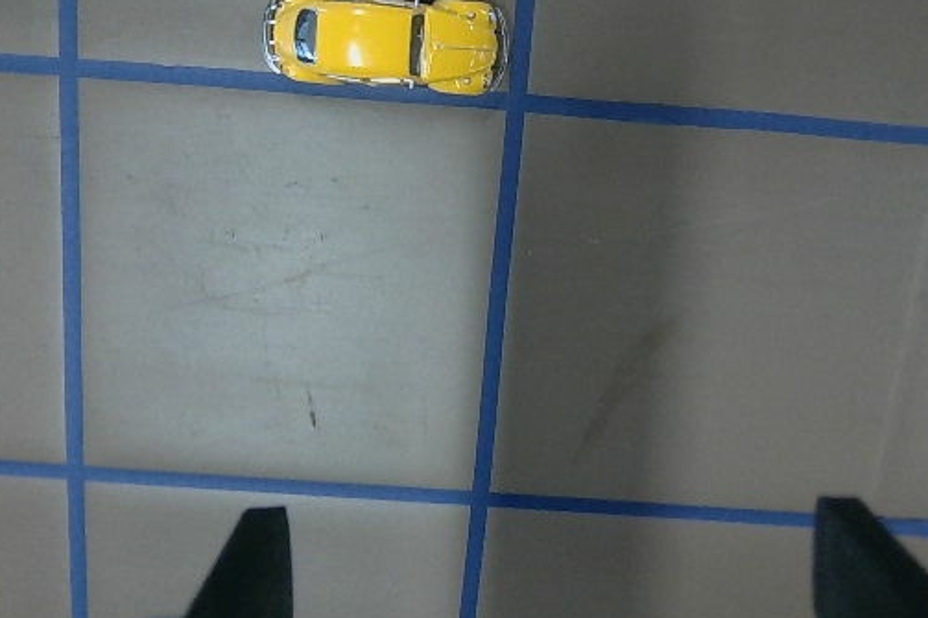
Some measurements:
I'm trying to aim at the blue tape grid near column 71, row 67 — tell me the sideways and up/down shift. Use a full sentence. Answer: The lateral and vertical move bringing the gripper in line with the blue tape grid near column 71, row 67 is 23.5 cm left and 10.4 cm up.
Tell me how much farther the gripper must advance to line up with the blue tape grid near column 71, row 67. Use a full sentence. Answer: Projected onto the approach axis, the distance from the fingertips to the blue tape grid near column 71, row 67 comes to 31.3 cm.
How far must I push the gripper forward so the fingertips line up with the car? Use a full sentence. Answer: Looking down the gripper's axis, the fingertips are behind the car by 27.3 cm.
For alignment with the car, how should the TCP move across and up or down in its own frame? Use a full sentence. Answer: For the TCP to aim directly at the car, the required in-plane correction is 8.8 cm left and 11.5 cm up.
